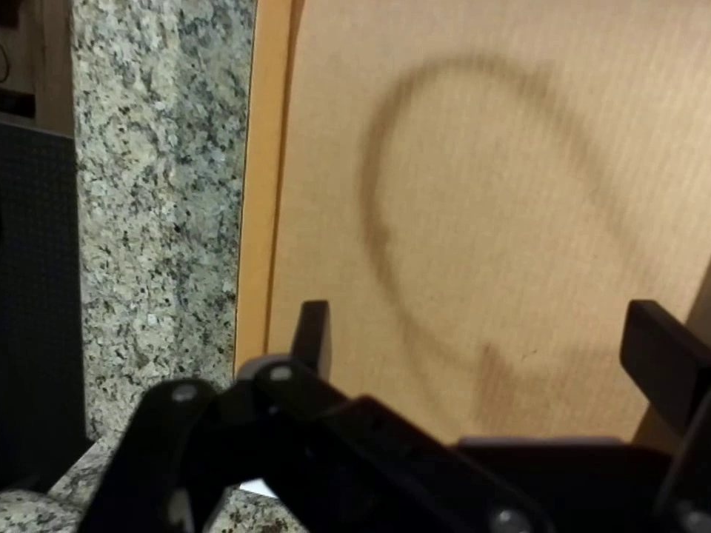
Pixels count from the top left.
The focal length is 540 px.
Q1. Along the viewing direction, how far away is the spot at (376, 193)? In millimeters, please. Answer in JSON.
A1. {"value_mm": 356}

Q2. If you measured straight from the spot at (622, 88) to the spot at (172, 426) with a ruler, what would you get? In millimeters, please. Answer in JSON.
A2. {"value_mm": 305}

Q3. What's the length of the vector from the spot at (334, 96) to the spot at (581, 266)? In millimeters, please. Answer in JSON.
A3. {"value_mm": 192}

